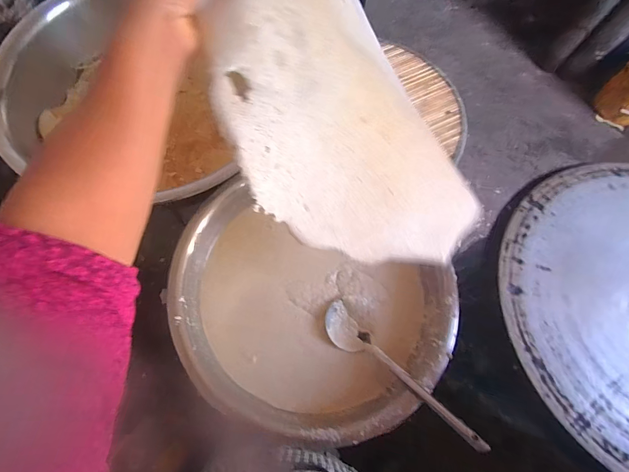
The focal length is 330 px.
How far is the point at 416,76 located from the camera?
105.8 centimetres

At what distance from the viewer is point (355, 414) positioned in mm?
655

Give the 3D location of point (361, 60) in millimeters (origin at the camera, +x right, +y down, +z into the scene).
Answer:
(59, -224, 420)

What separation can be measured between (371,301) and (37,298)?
0.634 meters

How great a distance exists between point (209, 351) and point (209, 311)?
3.28 inches

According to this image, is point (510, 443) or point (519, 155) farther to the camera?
point (519, 155)

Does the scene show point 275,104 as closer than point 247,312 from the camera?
Yes

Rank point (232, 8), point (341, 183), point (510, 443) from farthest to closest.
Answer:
point (510, 443) > point (341, 183) > point (232, 8)

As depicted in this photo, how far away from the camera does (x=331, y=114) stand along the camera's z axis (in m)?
0.357

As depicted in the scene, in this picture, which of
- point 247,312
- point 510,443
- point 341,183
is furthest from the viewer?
point 510,443

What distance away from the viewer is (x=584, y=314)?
63.5 centimetres

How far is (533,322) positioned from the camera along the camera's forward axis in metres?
0.638

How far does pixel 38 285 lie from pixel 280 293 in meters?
0.561

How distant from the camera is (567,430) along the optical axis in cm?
57.9

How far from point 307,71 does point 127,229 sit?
23.1cm

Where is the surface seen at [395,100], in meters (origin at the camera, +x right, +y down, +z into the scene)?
(0.111, -0.189, 0.464)

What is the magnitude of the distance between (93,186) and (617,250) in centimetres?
91.2

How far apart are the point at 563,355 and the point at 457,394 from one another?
0.508 meters

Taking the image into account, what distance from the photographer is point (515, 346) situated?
61.6 centimetres

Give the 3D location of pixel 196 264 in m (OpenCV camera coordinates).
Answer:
(-0.249, 0.058, 0.676)

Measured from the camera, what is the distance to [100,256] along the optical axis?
0.699 feet

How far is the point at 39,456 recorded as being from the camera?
0.149 meters

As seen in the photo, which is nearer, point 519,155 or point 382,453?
point 382,453
